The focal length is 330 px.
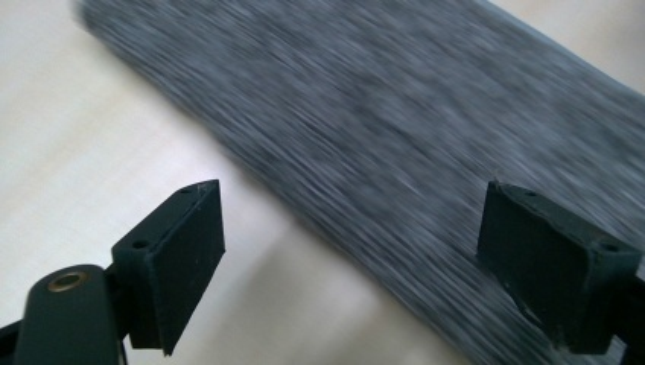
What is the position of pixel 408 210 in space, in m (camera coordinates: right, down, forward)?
(0.033, 0.011, 0.129)

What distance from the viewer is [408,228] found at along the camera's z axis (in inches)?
4.95

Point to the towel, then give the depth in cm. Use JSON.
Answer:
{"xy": [396, 145], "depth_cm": 14.0}

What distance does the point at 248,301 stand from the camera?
117 millimetres

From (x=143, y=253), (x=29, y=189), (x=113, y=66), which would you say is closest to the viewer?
(x=143, y=253)

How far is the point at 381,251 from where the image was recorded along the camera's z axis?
12.3cm

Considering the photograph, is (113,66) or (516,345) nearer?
(516,345)

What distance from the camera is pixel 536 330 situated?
10.1 centimetres

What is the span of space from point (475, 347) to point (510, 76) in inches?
4.56

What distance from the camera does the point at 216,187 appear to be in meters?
0.09

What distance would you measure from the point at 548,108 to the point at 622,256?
104 millimetres

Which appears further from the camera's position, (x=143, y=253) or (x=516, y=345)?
(x=516, y=345)

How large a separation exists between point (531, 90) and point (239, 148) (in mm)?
131

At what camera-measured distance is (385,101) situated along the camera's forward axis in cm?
14.8

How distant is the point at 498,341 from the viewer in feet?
0.36

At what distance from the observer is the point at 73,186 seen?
0.13 meters

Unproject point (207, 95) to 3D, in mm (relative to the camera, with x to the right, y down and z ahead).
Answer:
(-52, -39, 148)

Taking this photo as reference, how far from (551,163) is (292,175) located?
0.349 feet
